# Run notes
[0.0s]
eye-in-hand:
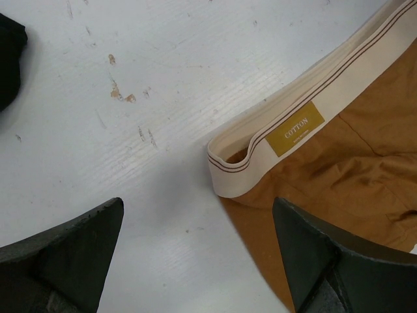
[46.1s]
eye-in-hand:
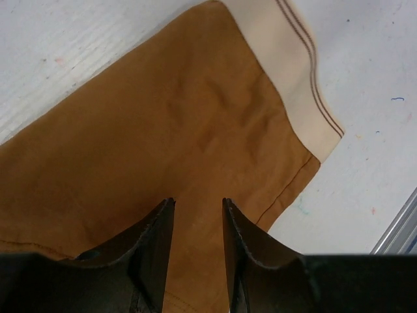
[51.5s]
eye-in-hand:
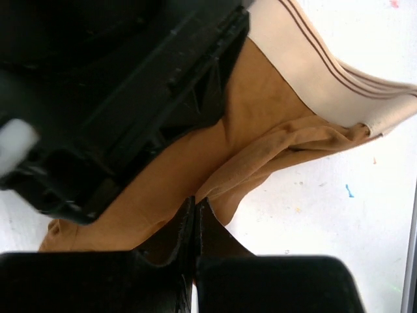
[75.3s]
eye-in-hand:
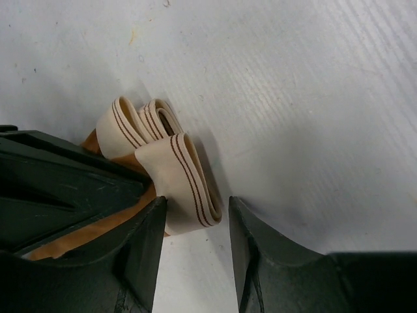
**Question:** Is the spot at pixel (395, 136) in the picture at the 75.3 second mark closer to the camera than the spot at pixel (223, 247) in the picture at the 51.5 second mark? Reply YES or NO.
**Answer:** NO.

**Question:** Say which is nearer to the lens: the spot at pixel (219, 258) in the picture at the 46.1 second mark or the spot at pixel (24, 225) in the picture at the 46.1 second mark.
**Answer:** The spot at pixel (24, 225) in the picture at the 46.1 second mark.

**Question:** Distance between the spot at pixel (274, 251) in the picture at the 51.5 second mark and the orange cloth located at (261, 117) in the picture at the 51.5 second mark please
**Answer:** About 4.8 inches.

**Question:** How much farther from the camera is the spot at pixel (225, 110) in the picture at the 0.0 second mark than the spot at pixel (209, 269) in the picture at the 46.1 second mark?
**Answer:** 1.5 inches.

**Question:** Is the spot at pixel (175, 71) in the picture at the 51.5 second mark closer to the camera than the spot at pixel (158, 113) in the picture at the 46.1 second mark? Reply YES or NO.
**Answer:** YES.

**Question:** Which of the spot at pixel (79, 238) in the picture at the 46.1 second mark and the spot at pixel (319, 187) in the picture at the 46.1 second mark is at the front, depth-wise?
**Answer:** The spot at pixel (79, 238) in the picture at the 46.1 second mark.

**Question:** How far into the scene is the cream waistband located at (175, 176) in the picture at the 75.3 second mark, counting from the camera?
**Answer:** About 5.5 inches.

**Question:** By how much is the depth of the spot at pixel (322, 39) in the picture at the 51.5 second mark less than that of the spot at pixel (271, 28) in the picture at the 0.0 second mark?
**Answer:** 2.0 inches.

